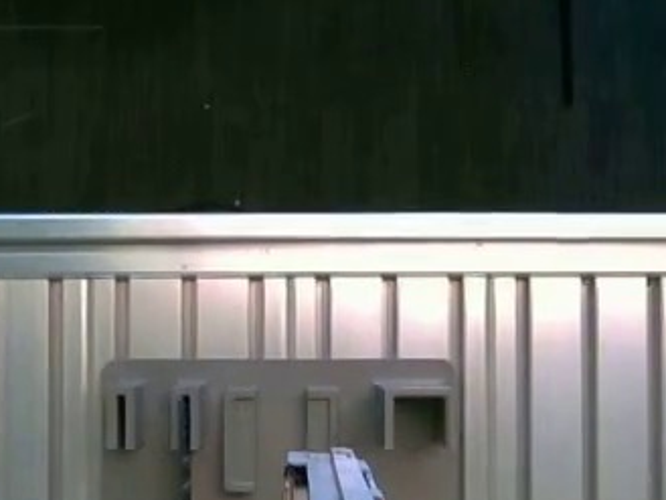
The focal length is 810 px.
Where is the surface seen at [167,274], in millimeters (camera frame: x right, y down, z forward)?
(-98, 15, 473)

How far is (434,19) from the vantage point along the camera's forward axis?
4.417ft

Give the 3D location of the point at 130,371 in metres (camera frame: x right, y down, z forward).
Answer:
(-0.117, 0.070, 0.456)

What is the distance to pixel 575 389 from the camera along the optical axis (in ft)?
1.575

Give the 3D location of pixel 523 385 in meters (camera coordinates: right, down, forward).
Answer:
(0.113, 0.081, 0.479)

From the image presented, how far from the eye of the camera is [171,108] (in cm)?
131.1

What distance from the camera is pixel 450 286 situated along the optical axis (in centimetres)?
48.4

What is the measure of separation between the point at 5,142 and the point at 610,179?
0.984 metres

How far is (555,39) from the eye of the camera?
53.27 inches

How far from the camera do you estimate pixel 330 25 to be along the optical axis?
1.337 m

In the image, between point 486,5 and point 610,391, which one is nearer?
point 610,391

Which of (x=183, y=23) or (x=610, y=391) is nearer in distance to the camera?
(x=610, y=391)

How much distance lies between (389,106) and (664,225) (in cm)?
87.4

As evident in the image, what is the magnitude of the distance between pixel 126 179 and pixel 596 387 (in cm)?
97.2

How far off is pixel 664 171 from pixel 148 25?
0.873m

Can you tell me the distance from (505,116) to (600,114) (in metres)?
0.156

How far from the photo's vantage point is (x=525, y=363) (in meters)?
0.480

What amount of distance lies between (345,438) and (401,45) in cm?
99.0

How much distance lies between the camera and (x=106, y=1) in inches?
52.00

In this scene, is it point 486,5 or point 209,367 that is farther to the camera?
point 486,5

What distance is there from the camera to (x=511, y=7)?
1354 millimetres
